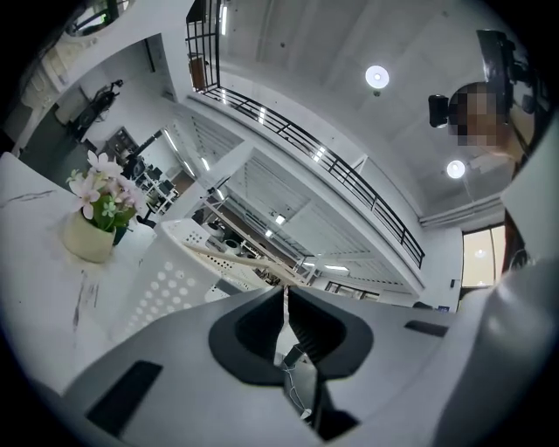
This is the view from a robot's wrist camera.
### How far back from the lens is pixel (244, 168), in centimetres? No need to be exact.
330 cm

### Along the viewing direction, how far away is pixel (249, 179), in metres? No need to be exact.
3.59 m

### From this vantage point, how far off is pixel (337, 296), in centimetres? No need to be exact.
8 cm

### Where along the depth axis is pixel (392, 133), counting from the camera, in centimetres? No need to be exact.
235 cm

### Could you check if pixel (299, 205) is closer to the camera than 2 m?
no

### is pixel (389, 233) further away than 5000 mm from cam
no

